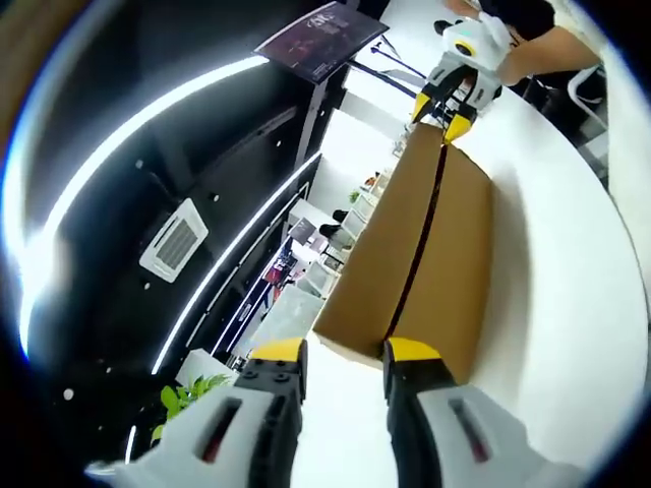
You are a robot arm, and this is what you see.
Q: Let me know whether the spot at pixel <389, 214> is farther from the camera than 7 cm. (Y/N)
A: Y
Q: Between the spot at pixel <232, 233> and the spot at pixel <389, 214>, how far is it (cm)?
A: 435 cm
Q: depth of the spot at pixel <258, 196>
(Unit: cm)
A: 421 cm
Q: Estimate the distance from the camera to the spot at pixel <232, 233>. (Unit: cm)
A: 389 cm
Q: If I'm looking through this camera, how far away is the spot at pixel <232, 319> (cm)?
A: 491 cm
